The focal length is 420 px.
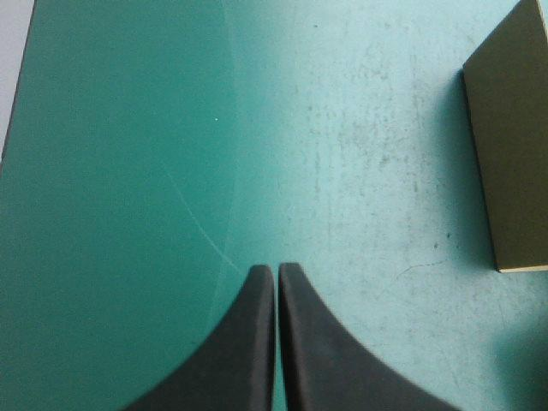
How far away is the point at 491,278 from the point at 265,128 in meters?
0.216

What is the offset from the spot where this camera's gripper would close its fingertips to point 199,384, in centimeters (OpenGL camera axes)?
(-1.2, 0.1, 5.5)

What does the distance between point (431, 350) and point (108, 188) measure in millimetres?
283

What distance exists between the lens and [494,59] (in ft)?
1.090

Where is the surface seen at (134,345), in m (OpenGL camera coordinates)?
(-0.102, -0.121, -0.320)

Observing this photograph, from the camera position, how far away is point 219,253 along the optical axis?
337 mm

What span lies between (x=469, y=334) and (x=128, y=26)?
1.267ft

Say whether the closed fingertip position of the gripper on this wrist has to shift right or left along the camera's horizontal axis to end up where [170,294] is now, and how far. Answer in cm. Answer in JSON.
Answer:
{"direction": "left", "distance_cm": 7.9}

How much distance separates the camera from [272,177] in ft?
1.150

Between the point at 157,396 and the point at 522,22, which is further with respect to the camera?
the point at 522,22

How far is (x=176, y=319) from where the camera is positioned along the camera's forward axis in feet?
1.064

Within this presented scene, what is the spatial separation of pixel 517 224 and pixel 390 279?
0.323ft

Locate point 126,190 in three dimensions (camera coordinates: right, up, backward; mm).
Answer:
(-119, -5, -350)

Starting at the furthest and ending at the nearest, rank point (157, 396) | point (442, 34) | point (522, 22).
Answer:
1. point (442, 34)
2. point (522, 22)
3. point (157, 396)

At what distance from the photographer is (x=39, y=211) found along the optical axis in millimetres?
346

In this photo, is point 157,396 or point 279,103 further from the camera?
point 279,103

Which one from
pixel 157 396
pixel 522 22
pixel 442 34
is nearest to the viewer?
pixel 157 396

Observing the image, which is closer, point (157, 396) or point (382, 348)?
point (157, 396)

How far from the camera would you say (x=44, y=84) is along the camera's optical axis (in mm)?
376

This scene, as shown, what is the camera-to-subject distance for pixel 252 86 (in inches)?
14.76

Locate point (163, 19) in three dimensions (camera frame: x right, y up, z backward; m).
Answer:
(-0.098, 0.152, -0.393)

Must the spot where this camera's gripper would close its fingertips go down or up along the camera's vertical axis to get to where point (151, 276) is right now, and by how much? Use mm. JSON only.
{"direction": "down", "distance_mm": 41}

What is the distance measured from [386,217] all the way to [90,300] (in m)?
0.242

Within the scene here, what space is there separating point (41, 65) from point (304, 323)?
0.387 meters

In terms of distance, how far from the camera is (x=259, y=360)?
72 mm

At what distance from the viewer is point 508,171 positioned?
1.034 ft

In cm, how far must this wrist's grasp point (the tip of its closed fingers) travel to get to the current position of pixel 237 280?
21.7
